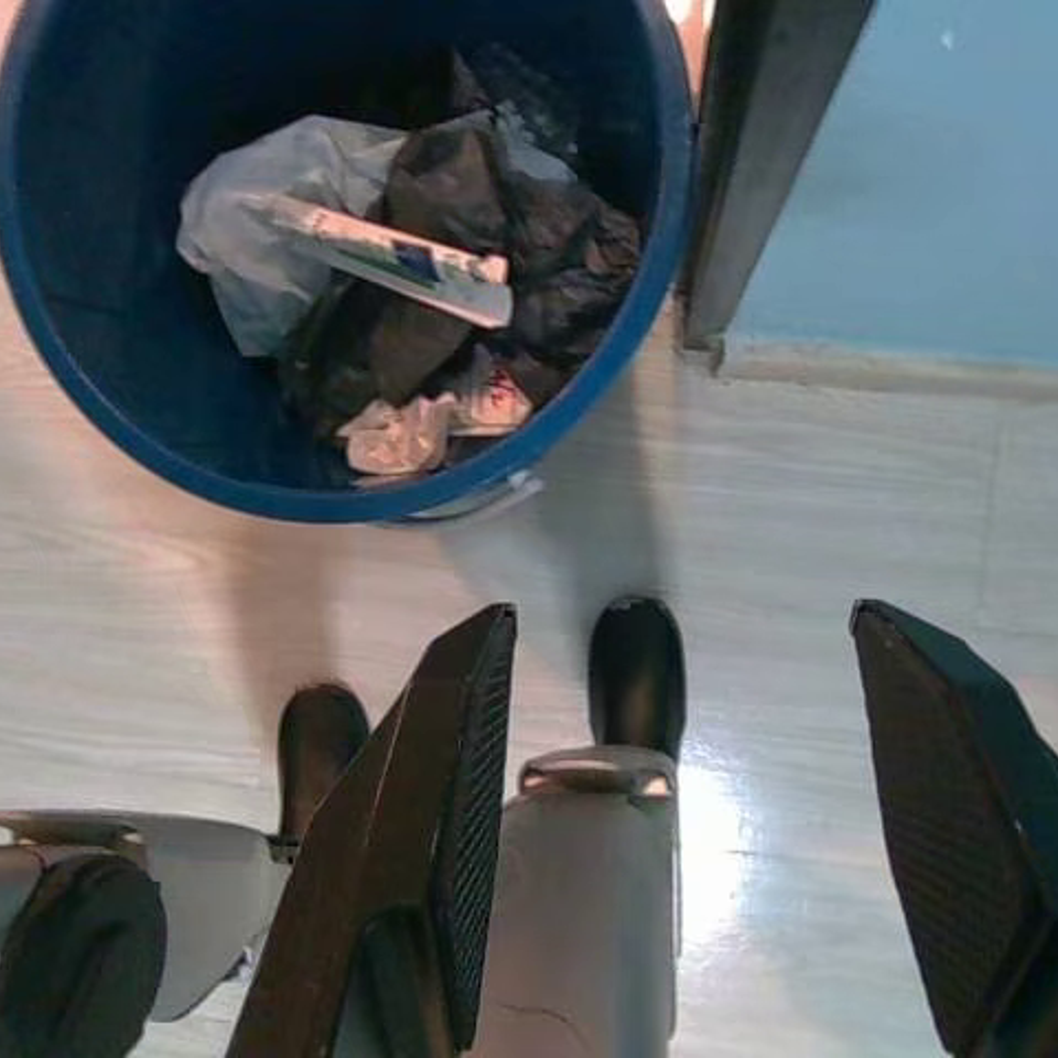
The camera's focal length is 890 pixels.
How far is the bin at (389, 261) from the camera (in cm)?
37.2
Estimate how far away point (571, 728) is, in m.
0.652
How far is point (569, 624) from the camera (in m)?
0.651
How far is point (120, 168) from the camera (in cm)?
42.5
